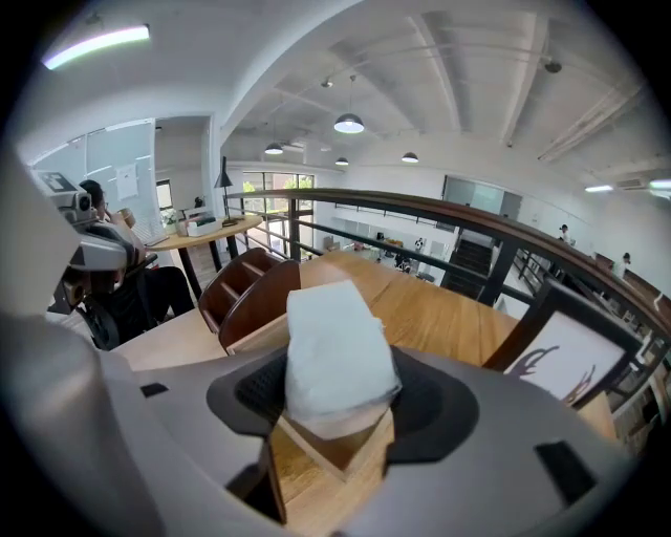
Which of the wooden table near x=451, y=315 and the dark brown organizer near x=233, y=281 is at the front, depth-wise?
The dark brown organizer
How far does the camera sit from point x=258, y=159? A rough figure will do.
Roughly 4.5 m
Point x=280, y=136 and point x=350, y=154: which is further from the camera?
Point x=350, y=154
Between the dark brown organizer near x=233, y=281 and the wooden table near x=451, y=315, what's the distance? A rough figure will do.
Roughly 0.5 m
In this photo, does point x=411, y=226 lie less than 3 m from the point the shot was taken from? Answer yes or no.
No
